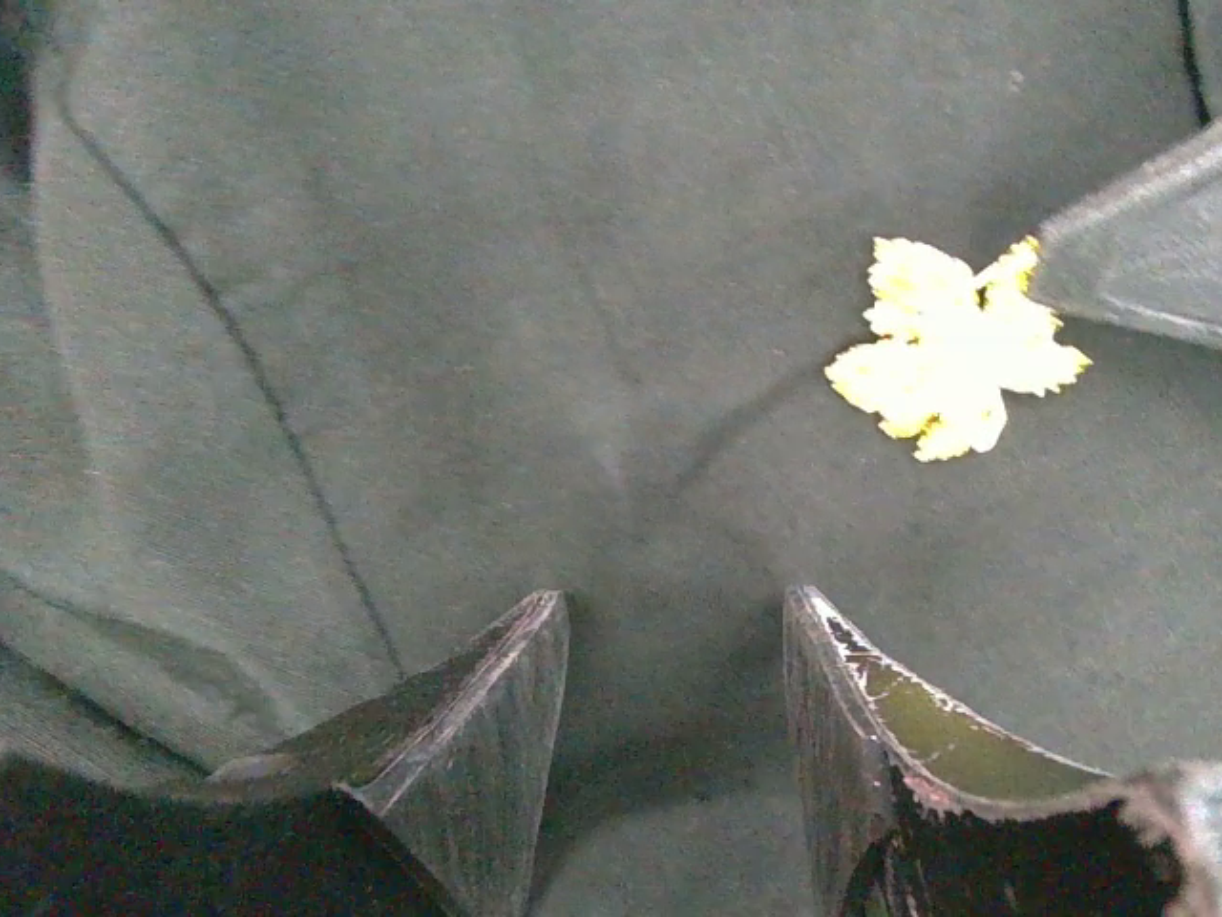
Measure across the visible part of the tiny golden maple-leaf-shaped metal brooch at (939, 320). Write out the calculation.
Physical size ≈ 3.7 cm
Opposite edges: (874, 240), (1001, 395)
Size in pixels = √((1001 - 874)² + (395 - 240)²) = 200 px
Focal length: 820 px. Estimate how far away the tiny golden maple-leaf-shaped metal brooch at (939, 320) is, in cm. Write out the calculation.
Distance from the camera = focal length × physical size / size in pixels = 820 × 3.7 / 200 = 15.2 cm
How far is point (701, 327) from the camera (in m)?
0.143
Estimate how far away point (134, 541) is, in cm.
11.4
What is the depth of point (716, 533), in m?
0.143
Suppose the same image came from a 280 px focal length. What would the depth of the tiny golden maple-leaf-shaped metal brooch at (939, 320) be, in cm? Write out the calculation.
Distance from the camera = focal length × physical size / size in pixels = 280 × 3.7 / 200 = 5.2 cm
